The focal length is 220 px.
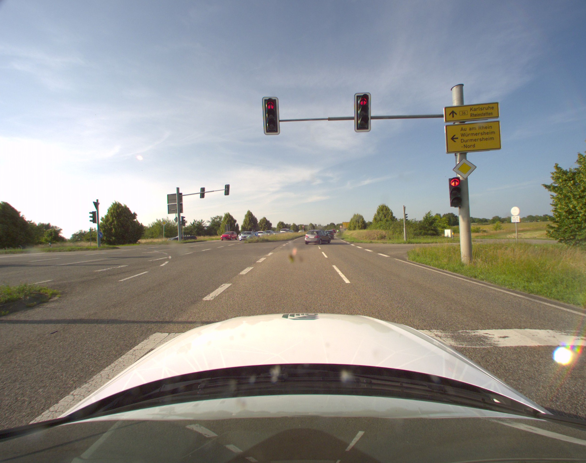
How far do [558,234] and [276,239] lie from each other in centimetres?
2514

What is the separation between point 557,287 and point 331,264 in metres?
6.47

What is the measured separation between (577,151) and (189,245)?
30843 mm

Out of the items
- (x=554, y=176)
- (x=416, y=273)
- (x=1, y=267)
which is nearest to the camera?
(x=416, y=273)

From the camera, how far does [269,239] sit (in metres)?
29.4

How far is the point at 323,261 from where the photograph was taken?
10859 mm

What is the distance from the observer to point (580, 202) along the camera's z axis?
10595 millimetres

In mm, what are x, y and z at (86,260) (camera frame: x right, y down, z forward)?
(-11856, 1693, 12355)

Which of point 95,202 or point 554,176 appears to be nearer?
point 554,176

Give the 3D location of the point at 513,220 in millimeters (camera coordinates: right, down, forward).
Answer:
(15022, -671, 15243)

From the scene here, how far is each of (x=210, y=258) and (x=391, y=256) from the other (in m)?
10.4

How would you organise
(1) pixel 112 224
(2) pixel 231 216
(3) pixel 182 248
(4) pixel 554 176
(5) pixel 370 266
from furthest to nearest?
1. (2) pixel 231 216
2. (1) pixel 112 224
3. (3) pixel 182 248
4. (4) pixel 554 176
5. (5) pixel 370 266

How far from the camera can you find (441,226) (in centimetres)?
2842

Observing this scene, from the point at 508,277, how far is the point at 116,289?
10.8 meters

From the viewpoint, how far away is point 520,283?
566cm

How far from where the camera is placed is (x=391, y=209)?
4424 centimetres

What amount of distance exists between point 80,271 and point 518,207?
24.3 meters

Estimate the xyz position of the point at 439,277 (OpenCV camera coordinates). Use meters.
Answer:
(4.53, 1.49, 6.97)

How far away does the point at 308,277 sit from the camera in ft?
23.0

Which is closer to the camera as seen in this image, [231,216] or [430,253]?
[430,253]

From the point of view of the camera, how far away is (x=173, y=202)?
1173 inches

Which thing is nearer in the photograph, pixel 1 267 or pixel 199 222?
pixel 1 267

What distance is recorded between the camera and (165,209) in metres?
29.6
